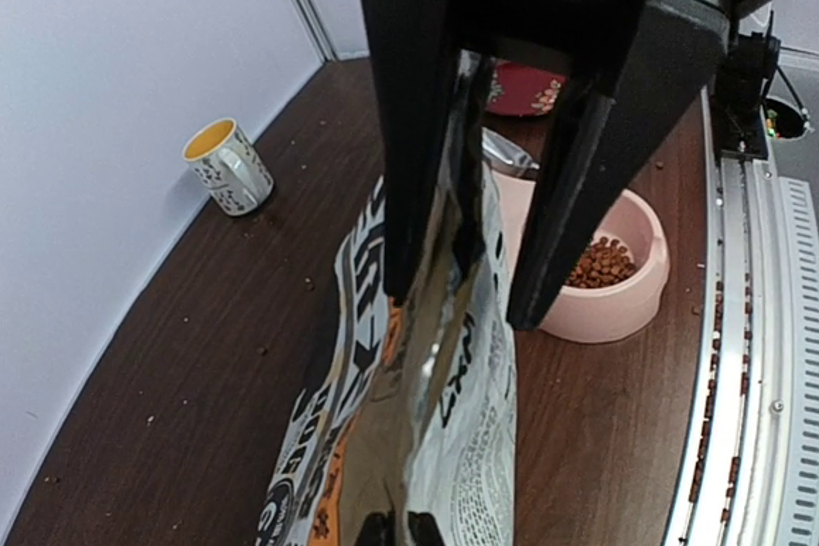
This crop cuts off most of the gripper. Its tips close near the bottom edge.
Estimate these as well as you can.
> What's the along-axis gap between the gripper tips and the pink double bowl seen at <584, 316>?
Around 26.7 centimeters forward.
> is the gripper right of the pink double bowl seen at <584, 316>
Return a boolean.
false
